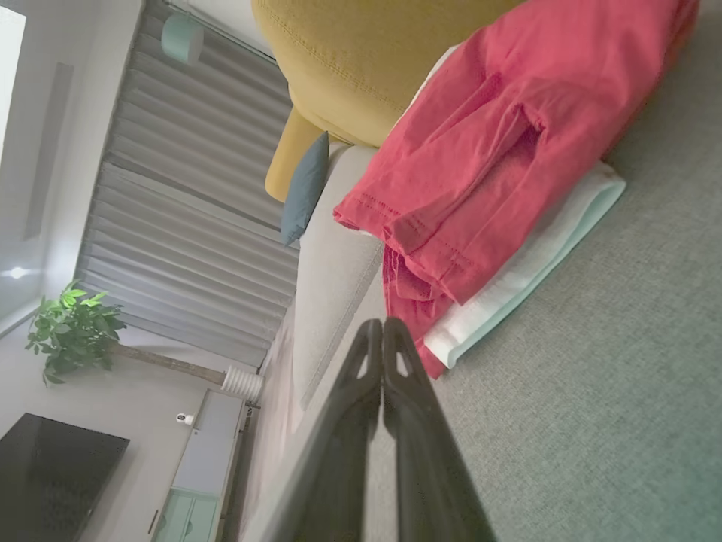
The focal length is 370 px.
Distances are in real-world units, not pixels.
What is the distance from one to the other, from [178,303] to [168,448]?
1.637 metres

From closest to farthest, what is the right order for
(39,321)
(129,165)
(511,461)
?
1. (511,461)
2. (39,321)
3. (129,165)

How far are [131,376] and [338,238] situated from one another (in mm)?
3471

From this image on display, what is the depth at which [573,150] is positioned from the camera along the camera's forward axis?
0.149 m

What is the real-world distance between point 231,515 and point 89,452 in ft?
3.535

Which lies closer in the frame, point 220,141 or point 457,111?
point 457,111

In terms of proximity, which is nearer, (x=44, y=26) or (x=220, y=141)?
(x=44, y=26)

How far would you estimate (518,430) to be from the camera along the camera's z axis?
162 mm

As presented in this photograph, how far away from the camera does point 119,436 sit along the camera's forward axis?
274.2cm

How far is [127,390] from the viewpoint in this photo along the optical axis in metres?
3.235

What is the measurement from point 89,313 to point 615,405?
401.0 cm

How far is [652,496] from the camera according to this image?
11.0 centimetres

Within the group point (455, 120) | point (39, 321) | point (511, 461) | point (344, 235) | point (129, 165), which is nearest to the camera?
point (511, 461)

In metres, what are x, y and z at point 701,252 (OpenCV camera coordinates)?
(0.122, -0.007, 0.125)

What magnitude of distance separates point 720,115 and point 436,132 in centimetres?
13.1

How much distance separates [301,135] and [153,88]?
165.2cm

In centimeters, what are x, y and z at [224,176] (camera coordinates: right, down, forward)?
(-131.0, -90.2, 370.8)

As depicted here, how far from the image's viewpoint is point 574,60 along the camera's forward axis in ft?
0.545

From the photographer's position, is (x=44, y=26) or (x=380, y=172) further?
(x=44, y=26)

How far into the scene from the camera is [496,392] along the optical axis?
0.596 feet

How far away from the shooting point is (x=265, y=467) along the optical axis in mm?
2221

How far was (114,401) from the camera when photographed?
3.081 meters

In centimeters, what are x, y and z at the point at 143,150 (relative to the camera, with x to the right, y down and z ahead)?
(-199.4, -110.3, 355.4)
